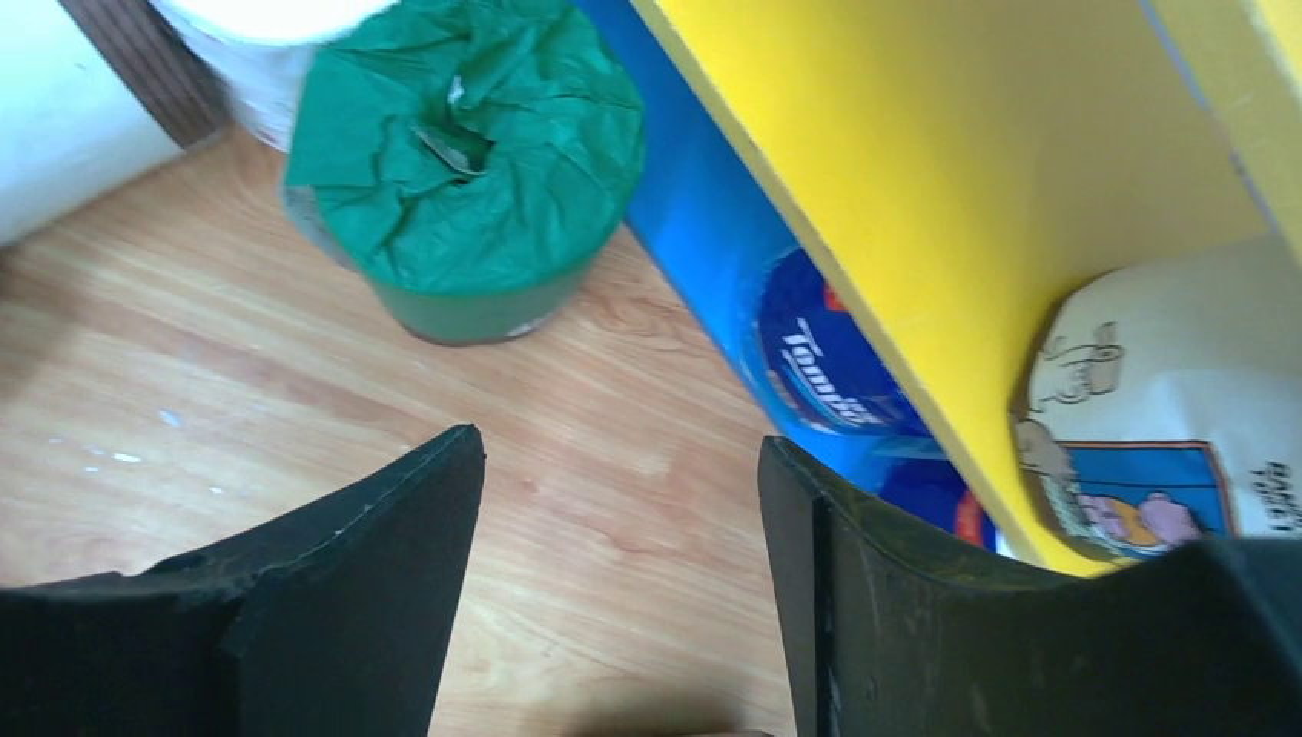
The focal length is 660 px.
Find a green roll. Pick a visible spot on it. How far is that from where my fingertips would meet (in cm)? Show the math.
Where the fingertips would meet: pixel (617, 444), depth ≈ 14.9 cm
Green roll: pixel (462, 169), depth ≈ 21.6 cm
Forward = object depth - fingertip depth = 21.6 - 14.9 = 6.7 cm
Right of the fingertips ≈ -5.4 cm
Down from the fingertips ≈ -8.2 cm
Total distance = sqrt(forward^2 + right^2 + down^2) = sqrt(6.7^2 + (-5.4)^2 + (-8.2)^2) = 11.9 cm
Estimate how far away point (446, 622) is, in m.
0.123
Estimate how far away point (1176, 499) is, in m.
0.194
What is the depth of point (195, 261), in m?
0.298
